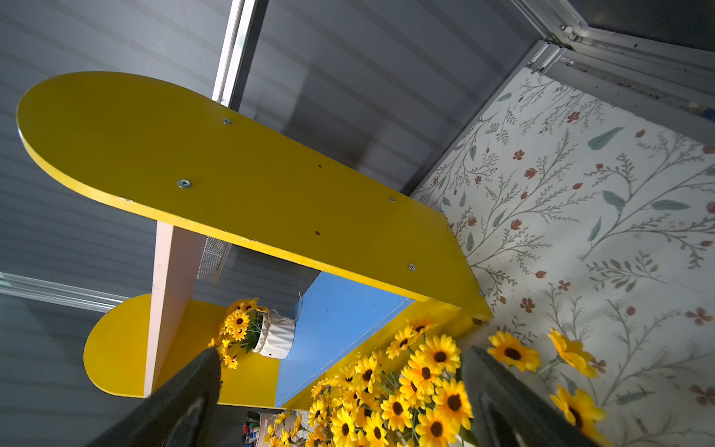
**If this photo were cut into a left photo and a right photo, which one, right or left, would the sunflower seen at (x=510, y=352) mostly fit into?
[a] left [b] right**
[b]

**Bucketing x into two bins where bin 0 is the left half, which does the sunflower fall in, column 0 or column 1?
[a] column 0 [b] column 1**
[b]

